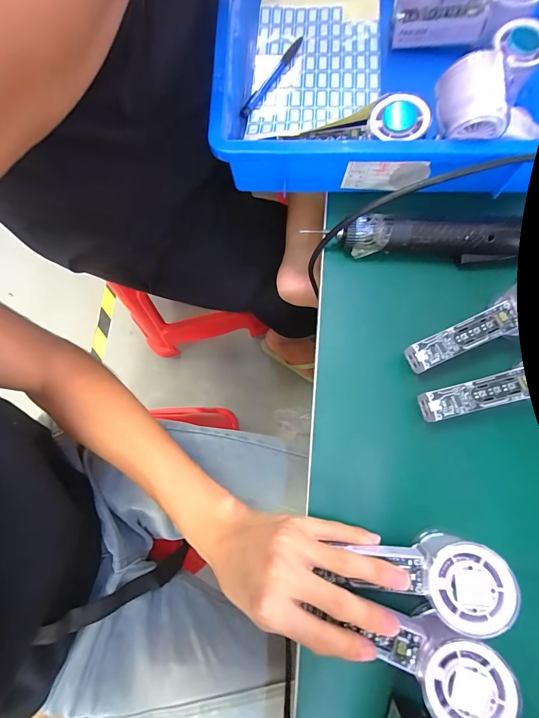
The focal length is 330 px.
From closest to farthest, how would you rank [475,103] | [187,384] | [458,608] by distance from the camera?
[458,608] → [475,103] → [187,384]

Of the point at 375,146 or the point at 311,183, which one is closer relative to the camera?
the point at 375,146

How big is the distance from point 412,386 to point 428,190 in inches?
8.41

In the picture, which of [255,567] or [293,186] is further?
[293,186]

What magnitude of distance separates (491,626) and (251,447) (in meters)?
0.31

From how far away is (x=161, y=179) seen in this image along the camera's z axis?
0.42 m

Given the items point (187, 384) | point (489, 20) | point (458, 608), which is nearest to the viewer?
point (458, 608)

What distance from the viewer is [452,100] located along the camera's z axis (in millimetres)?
294

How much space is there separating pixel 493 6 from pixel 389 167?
0.23 m

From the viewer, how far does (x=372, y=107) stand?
0.32m

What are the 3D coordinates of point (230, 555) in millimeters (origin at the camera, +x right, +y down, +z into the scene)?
(-32, 157, 267)

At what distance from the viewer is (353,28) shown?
1.394 feet

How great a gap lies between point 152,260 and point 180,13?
278 millimetres

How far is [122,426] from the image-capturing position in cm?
32.3

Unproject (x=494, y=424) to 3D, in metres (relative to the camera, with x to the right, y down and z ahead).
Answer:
(0.205, 0.060, 0.305)

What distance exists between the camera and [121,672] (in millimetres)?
392

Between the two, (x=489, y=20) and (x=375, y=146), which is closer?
(x=375, y=146)

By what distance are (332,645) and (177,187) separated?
1.634ft

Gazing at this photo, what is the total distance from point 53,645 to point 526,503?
18.68 inches

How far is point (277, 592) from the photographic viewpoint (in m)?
0.23

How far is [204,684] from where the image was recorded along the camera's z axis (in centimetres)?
40.7

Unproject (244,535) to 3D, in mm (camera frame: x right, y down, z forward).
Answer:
(-20, 144, 271)

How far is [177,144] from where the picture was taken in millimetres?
388
